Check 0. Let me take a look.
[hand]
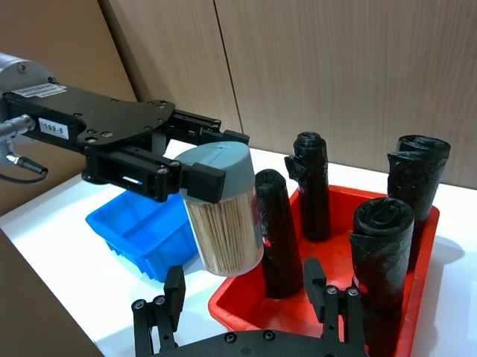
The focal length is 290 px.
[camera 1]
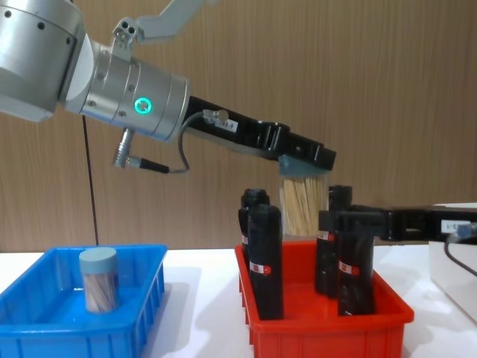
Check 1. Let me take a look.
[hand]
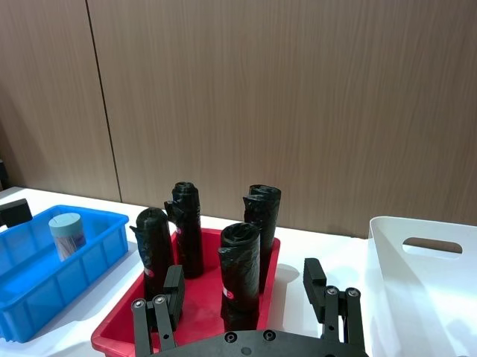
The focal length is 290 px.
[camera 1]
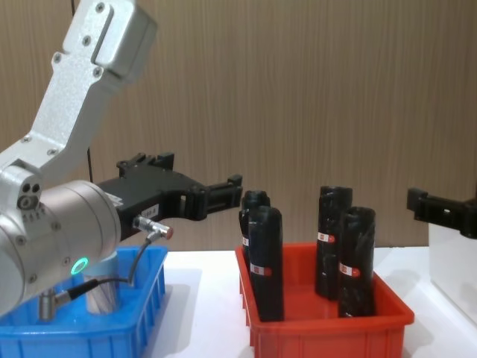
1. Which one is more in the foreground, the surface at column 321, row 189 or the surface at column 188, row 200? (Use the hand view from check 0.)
For the surface at column 321, row 189 versus the surface at column 188, row 200, closer to the camera is the surface at column 188, row 200.
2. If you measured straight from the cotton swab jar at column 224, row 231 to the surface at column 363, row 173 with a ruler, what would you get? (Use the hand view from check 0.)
The distance separating the cotton swab jar at column 224, row 231 and the surface at column 363, row 173 is roughly 17.6 in.
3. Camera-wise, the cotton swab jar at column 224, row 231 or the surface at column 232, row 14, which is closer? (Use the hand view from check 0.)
Of the cotton swab jar at column 224, row 231 and the surface at column 232, row 14, the one in front from the camera's view is the cotton swab jar at column 224, row 231.
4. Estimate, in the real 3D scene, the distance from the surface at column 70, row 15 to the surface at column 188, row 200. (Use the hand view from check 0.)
Going straight from the surface at column 70, row 15 to the surface at column 188, row 200 covers 31.2 in.
